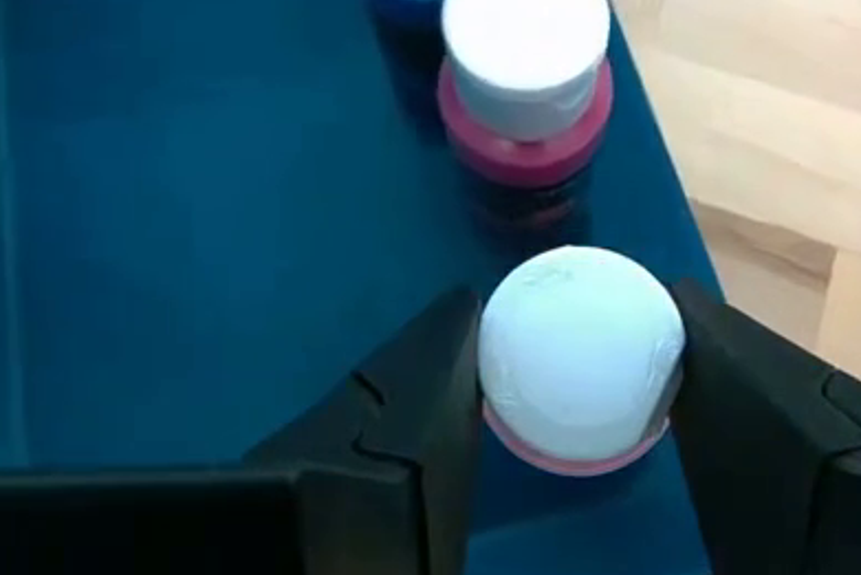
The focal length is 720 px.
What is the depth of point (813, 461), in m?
0.063
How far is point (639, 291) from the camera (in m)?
0.095
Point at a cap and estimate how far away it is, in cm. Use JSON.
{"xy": [529, 7], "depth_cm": 11.4}
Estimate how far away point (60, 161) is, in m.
0.219
